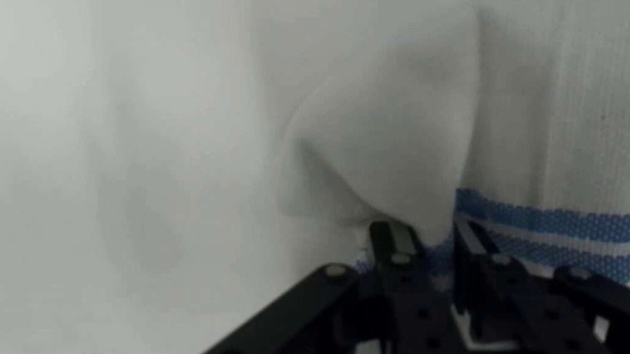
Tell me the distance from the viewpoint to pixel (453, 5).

5.8 inches

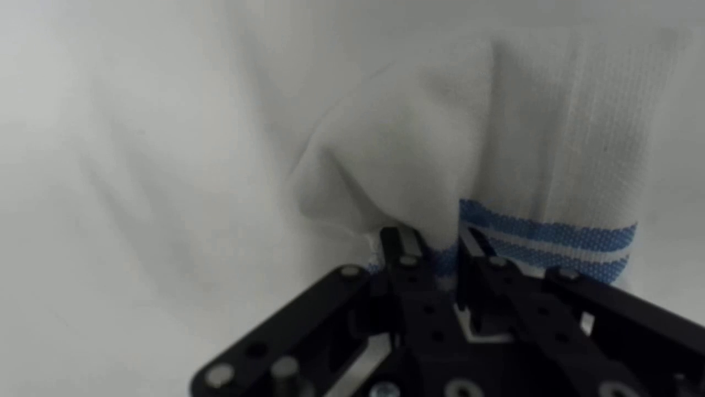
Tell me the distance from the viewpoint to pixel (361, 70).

6.1 inches

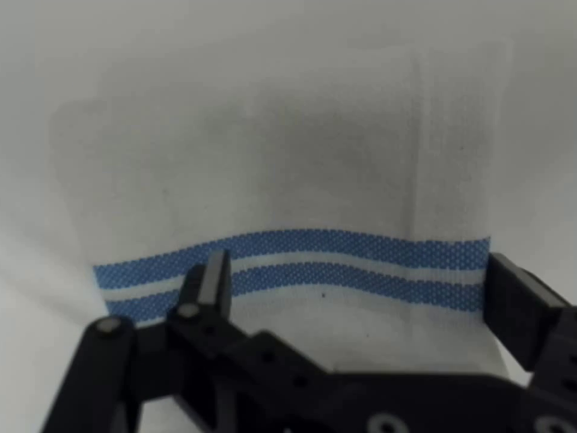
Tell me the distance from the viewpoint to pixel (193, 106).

6.6 inches

